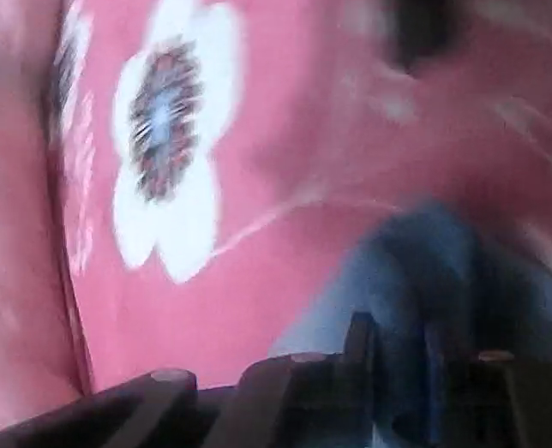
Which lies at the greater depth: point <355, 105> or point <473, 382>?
point <355, 105>
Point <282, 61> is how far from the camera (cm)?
29.8
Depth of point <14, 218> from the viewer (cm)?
66.9
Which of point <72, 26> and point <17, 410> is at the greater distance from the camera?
point <72, 26>
